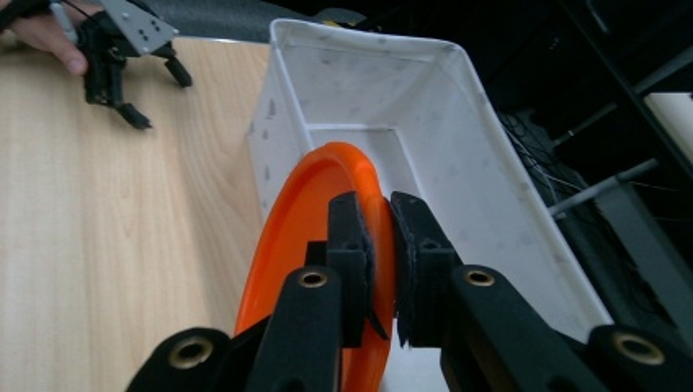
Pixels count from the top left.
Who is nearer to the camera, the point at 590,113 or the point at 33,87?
point at 33,87
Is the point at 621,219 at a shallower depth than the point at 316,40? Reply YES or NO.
NO
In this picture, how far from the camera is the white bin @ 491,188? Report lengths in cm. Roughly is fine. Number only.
48
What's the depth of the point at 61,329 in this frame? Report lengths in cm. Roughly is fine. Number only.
34
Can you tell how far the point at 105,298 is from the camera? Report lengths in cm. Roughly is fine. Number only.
36
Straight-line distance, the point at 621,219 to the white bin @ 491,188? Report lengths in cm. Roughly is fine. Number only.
151
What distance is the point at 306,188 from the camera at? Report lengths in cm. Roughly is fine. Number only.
21
